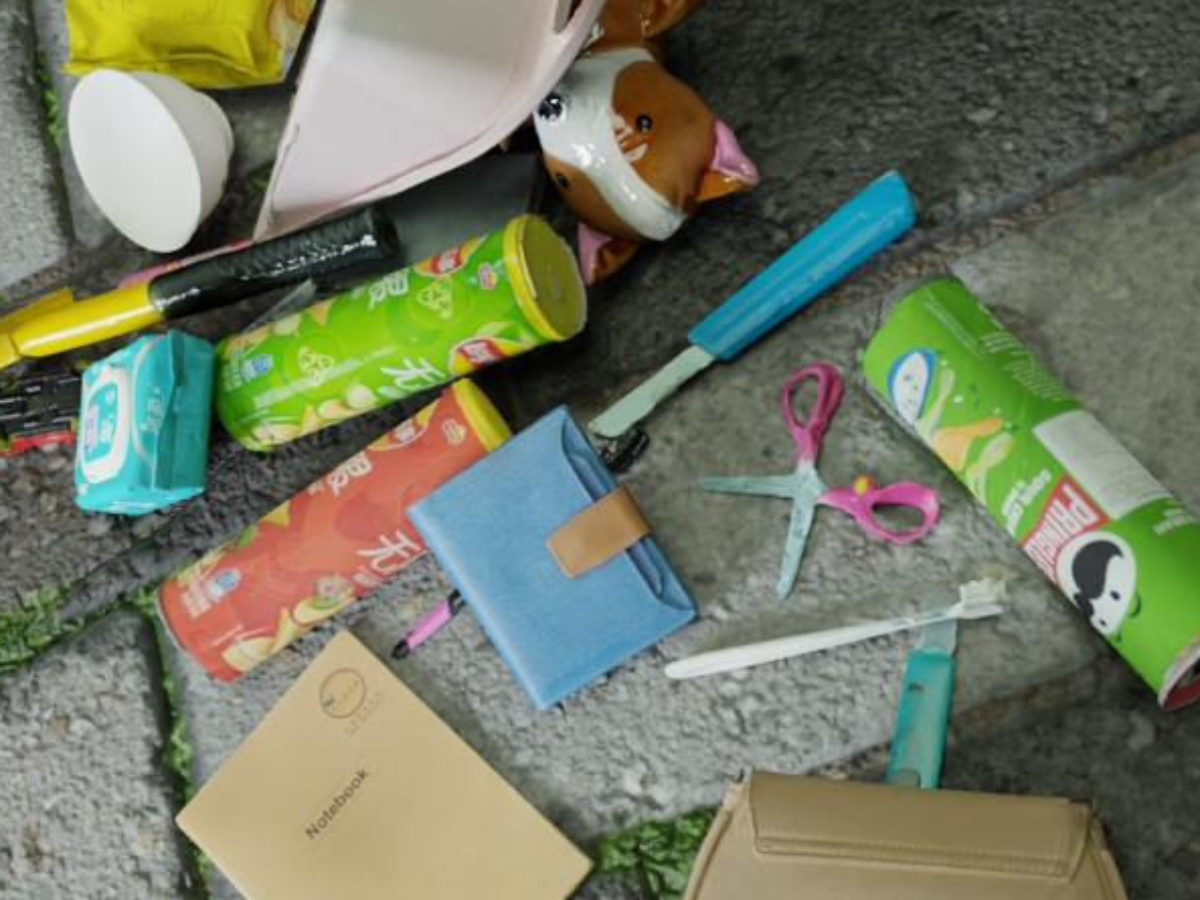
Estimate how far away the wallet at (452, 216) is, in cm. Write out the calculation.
Edge pixels: (396, 235), (541, 170)
Physical size across the view ~ 9.5 cm
Size in pixels = sqrt((541 - 396)**2 + (235 - 170)**2) = 159 px
Focal length ~ 1860 px
Depth = focal length * physical size / size in pixels = 1860 * 9.5 / 159 = 111.1 cm
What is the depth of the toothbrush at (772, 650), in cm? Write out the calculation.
Edge pixels: (667, 666), (1007, 594)
Physical size across the view ~ 17.6 cm
Size in pixels = sqrt((1007 - 667)**2 + (666 - 594)**2) = 348 px
Depth = focal length * physical size / size in pixels = 1860 * 17.6 / 348 = 94.1 cm
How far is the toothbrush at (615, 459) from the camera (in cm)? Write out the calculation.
Edge pixels: (391, 649), (643, 431)
Physical size across the view ~ 18.4 cm
Size in pixels = sqrt((643 - 391)**2 + (649 - 431)**2) = 333 px
Depth = focal length * physical size / size in pixels = 1860 * 18.4 / 333 = 102.8 cm
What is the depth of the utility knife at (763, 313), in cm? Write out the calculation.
Edge pixels: (590, 431), (910, 192)
Physical size across the view ~ 21.9 cm
Size in pixels = sqrt((910 - 590)**2 + (431 - 192)**2) = 399 px
Depth = focal length * physical size / size in pixels = 1860 * 21.9 / 399 = 102.1 cm
